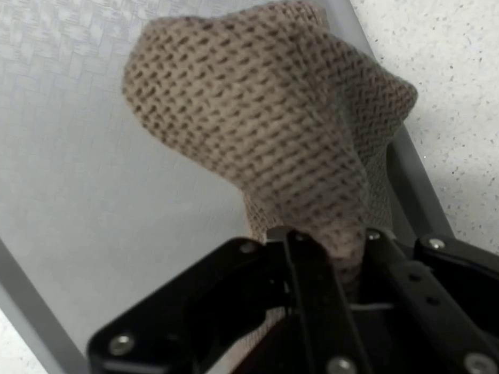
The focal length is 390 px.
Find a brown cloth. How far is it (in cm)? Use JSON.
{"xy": [251, 90], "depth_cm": 11.3}
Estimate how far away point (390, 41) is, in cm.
25.1
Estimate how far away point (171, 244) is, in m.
0.283
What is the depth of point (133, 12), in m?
0.248
